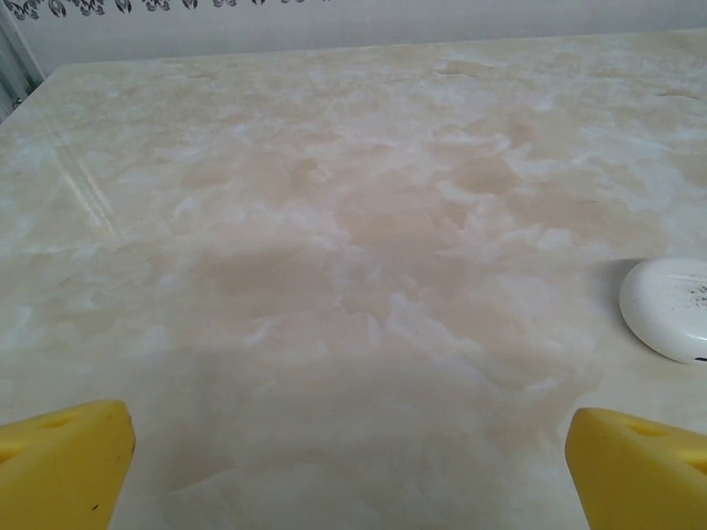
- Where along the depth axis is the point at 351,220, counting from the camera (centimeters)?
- 23.9 cm
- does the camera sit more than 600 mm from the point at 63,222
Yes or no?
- No
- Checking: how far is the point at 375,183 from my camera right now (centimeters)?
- 25.9 cm
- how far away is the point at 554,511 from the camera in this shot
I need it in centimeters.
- 14.0 cm
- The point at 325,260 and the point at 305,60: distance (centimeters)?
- 24.3 cm
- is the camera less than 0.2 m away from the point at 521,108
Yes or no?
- No
